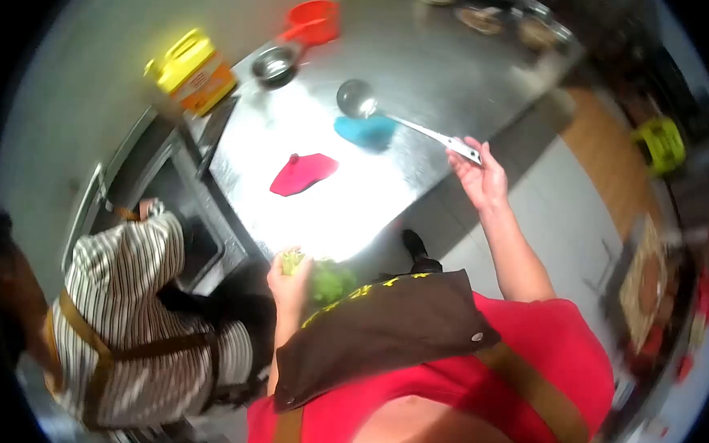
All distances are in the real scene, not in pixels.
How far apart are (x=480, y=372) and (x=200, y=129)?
2.973 ft

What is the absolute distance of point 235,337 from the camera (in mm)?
499

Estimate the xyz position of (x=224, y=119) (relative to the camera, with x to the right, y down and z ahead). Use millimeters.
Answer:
(-415, -328, 660)

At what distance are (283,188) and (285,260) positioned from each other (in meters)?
0.266

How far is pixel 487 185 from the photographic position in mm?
377

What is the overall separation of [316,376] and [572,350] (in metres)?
0.259

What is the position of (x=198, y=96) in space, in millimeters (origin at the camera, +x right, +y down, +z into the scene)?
(-489, -395, 589)

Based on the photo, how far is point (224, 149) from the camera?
0.640 metres

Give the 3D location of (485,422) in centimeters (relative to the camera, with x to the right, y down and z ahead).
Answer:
(9.1, 14.1, 11.2)

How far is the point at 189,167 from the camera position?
25.47 inches

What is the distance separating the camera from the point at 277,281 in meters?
0.384

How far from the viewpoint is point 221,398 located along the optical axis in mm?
409

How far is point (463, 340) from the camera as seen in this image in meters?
0.196

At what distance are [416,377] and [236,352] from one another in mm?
486

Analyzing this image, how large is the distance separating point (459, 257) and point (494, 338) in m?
1.102

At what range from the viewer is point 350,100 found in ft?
1.488

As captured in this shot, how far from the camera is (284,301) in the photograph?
1.238 ft
